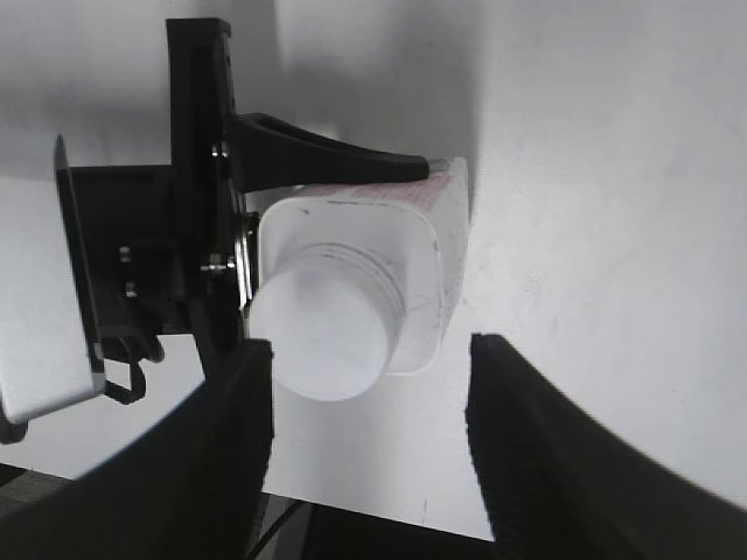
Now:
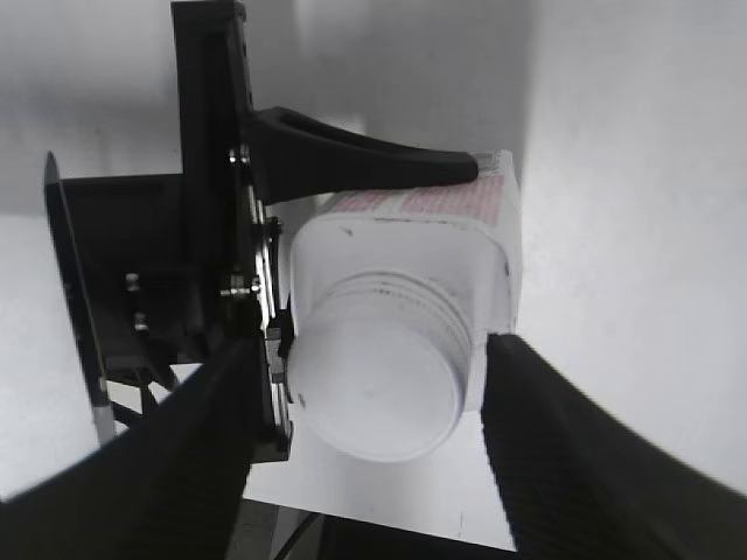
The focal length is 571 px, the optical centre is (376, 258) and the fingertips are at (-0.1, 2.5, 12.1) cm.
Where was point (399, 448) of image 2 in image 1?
[339, 388]
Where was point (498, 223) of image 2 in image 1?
[433, 208]
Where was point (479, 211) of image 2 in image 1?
[418, 199]
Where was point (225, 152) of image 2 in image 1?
[208, 147]
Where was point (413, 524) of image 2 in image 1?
[383, 510]
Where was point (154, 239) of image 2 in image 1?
[144, 217]
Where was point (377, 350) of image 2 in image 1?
[320, 302]
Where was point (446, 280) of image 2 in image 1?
[384, 252]
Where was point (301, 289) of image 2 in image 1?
[265, 260]
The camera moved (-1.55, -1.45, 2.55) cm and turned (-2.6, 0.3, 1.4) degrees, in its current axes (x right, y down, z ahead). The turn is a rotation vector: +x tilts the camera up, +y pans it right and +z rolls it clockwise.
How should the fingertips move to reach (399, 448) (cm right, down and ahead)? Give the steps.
Match in image 1: (339, 388)
Lens distortion: small
With the camera's turn undone = (339, 388) rotated by (2.6, -0.3, -1.4) degrees = (339, 362)
Disparity in y = 362 − 448 = -86 px
Pixels from centre = 362 − 258 = 104 px
Depth = (focal length × move down − pixels from centre × move ahead) / disparity = (571 × (-1.45) − 104 × 2.55) / (-86) = (-827.95 − 265.2) / (-86) = -1093.15 / (-86) = 12.7 cm
Right of the camera = (x − centre x) × depth / focal length = (399 − 376) × 12.7 / 571 = 0.5 cm
Down from the camera = (y − centre y) × depth / focal length = (448 − 258) × 12.7 / 571 = 4.2 cm
Offset = (right, down, depth) − fingertips = (0.5, 4.2, 12.7) − (-0.1, 2.5, 12.1) = (0.6, 1.7, 0.6) cm
Between the fingers? maybe
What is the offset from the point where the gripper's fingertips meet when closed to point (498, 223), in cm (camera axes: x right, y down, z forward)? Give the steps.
Match in image 1: (433, 208)
Lens distortion: small
With the camera's turn undone = (433, 208) rotated by (2.6, -0.3, -1.4) degrees = (429, 180)
Disparity in x = 429 − 498 = -69 px
Pixels from centre = 429 − 376 = 53 px
Depth = (focal length × move right − pixels from centre × move ahead) / disparity = (571 × (-1.55) − 53 × 2.55) / (-69) = (-885.05 − 135.15) / (-69) = -1020.2 / (-69) = 14.8 cm
Right of the camera = (x − centre x) × depth / focal length = (498 − 376) × 14.8 / 571 = 3.2 cm
Down from the camera = (y − centre y) × depth / focal length = (223 − 258) × 14.8 / 571 = -0.9 cm
Offset = (right, down, depth) − fingertips = (3.2, -0.9, 14.8) − (-0.1, 2.5, 12.1) = (3.3, -3.4, 2.7) cm
Between the fingers? no
